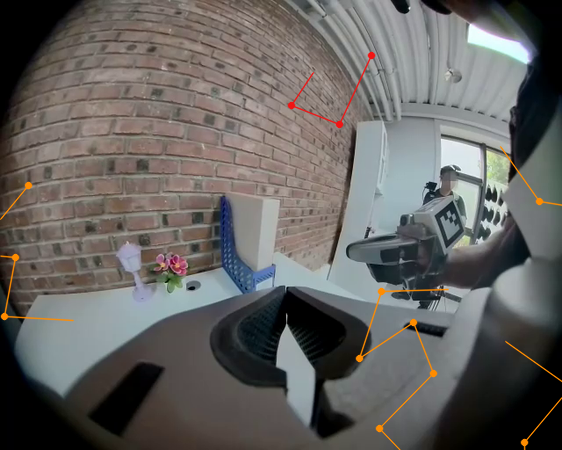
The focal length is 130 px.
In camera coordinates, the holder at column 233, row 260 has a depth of 44 centimetres.
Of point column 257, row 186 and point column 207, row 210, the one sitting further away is point column 257, row 186.
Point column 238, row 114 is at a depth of 41 centimetres.
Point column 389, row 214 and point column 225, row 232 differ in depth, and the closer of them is point column 225, row 232.
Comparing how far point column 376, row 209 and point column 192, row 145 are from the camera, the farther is point column 376, row 209.
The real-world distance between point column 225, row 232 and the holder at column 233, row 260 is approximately 11 centimetres.
